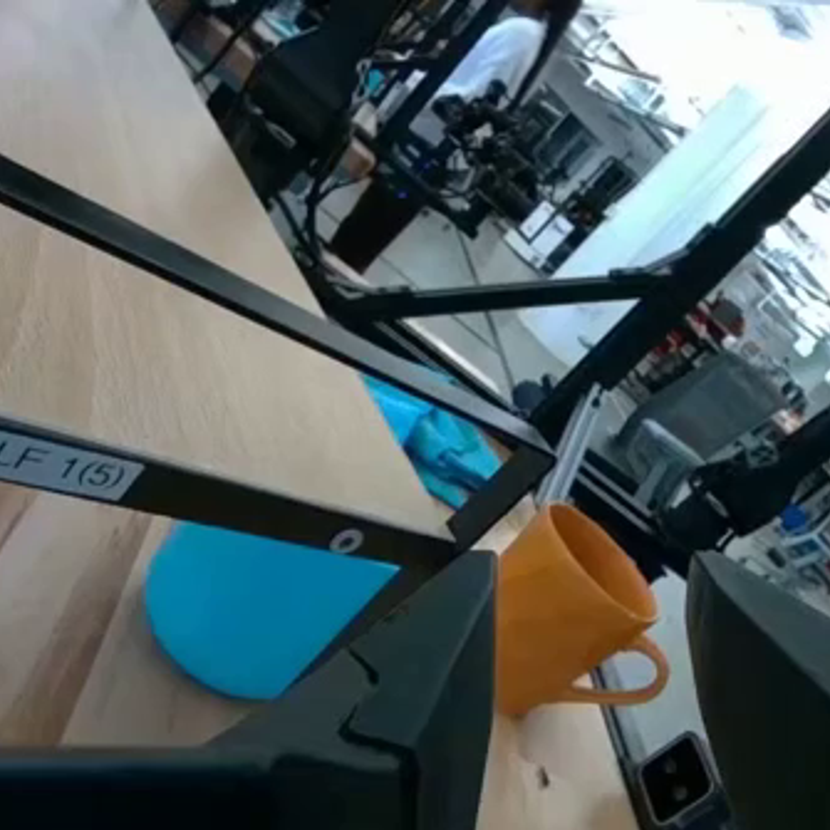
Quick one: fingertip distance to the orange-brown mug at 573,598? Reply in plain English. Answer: Straight-line range from the fingertips to the orange-brown mug at 573,598: 31.9 centimeters.
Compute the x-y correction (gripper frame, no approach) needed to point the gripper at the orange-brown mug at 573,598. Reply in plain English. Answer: In the gripper's frame, pointing the fingers straight at the orange-brown mug at 573,598 calls for a shift of 1.0 centimeters to the right and 16.0 centimeters down.
